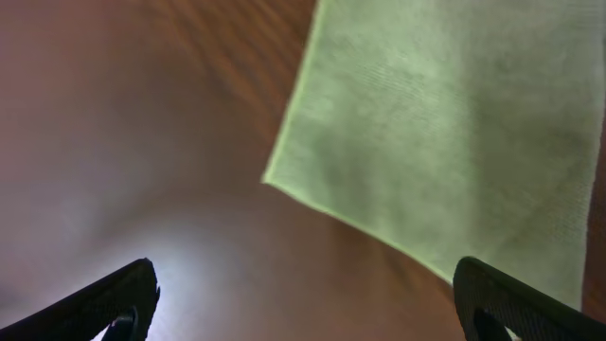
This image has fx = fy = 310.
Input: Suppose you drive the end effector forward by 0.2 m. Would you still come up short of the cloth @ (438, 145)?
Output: No
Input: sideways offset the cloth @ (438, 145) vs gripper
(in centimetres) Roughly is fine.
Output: 10 cm to the right
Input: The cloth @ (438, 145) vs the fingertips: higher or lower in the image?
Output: Higher
